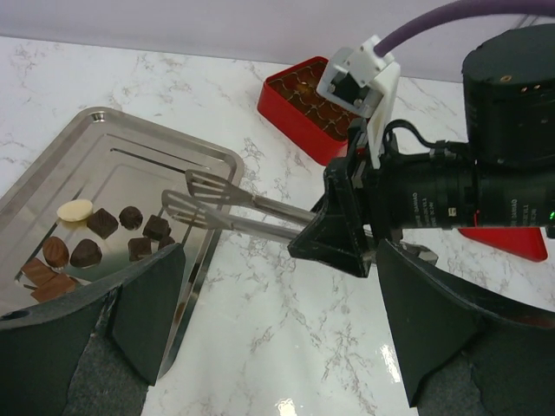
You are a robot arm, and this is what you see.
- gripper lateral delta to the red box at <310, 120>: 49 millimeters right
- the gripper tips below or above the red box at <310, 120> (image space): below
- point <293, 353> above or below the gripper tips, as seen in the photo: below
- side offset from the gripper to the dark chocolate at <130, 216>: 193 millimeters left
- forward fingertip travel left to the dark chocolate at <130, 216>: 189 millimeters
